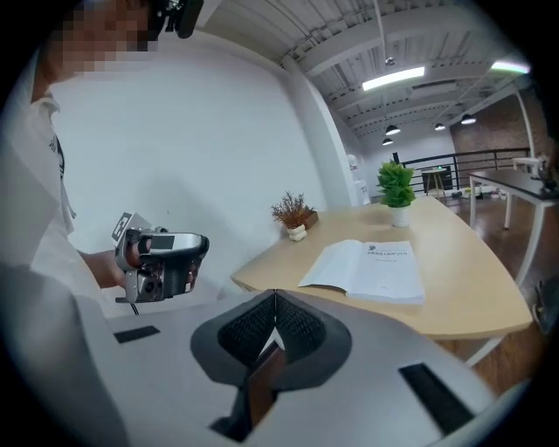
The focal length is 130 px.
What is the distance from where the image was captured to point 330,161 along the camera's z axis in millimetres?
1428

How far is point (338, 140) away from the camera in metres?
1.513

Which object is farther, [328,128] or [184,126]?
[328,128]

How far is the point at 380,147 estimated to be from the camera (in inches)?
157.87

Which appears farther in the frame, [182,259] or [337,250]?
[337,250]

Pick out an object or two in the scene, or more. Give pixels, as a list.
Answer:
- railing (453, 161)

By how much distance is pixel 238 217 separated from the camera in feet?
2.295

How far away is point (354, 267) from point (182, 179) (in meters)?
0.758

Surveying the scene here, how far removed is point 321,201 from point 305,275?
3.941ft

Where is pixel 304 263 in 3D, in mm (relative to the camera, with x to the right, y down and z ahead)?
(112, 155, 521)

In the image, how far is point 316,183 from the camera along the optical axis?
4.673ft

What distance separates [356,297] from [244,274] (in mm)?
483

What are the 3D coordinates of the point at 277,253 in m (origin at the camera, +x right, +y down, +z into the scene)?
(0.001, 0.153, 0.703)

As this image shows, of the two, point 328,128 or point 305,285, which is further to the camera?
point 328,128

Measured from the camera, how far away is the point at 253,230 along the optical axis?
766 mm

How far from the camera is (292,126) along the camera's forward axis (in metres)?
1.204

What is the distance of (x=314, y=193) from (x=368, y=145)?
5240 millimetres

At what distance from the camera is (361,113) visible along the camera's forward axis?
330.9 centimetres
